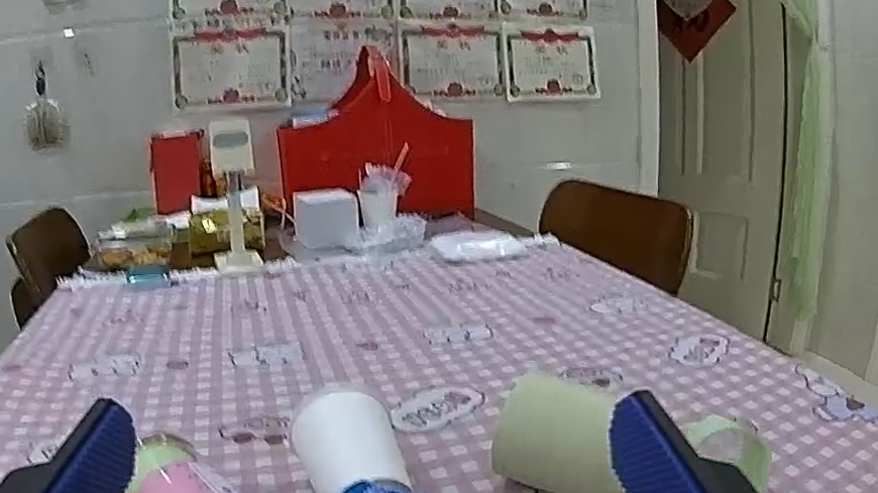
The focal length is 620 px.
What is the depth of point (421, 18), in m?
1.458
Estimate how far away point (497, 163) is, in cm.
157.3
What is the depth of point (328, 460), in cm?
35.9
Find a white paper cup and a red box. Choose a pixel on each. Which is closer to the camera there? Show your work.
White paper cup: pixel (344, 440), depth ≈ 36.7 cm
Red box: pixel (176, 153), depth ≈ 123.7 cm
Compare the depths: 36.7 < 123.7
Answer: white paper cup
